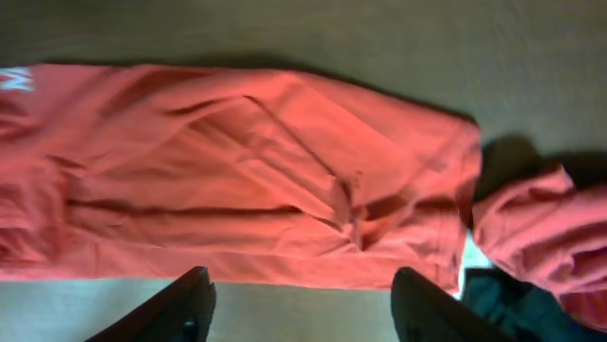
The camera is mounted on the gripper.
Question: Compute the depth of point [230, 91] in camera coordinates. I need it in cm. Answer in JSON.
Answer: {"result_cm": 28.9}

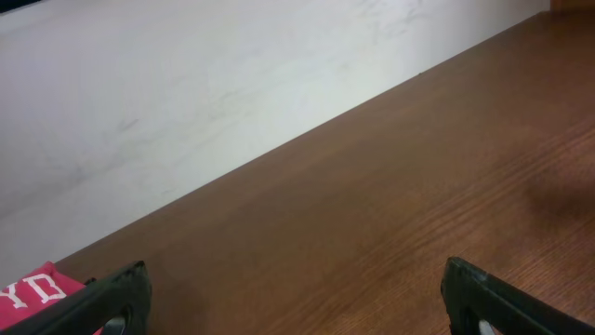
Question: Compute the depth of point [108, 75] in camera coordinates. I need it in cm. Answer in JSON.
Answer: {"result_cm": 49.8}

